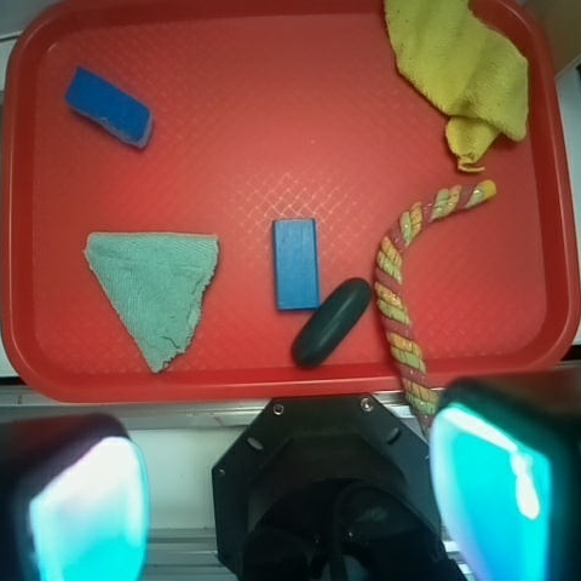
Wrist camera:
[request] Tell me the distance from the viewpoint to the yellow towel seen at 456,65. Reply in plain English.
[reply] The yellow towel seen at 456,65 appears at a camera distance of 29.1 cm.
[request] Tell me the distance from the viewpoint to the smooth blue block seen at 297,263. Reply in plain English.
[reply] The smooth blue block seen at 297,263 appears at a camera distance of 27.7 cm.
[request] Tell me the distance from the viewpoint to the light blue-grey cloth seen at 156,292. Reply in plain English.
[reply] The light blue-grey cloth seen at 156,292 appears at a camera distance of 27.5 cm.
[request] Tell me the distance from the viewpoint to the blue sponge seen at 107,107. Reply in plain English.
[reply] The blue sponge seen at 107,107 appears at a camera distance of 27.5 cm.
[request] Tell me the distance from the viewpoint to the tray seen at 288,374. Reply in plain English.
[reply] The tray seen at 288,374 appears at a camera distance of 27.5 cm.
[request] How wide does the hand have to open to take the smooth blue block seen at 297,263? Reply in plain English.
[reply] The breadth of the smooth blue block seen at 297,263 is about 3.0 cm.
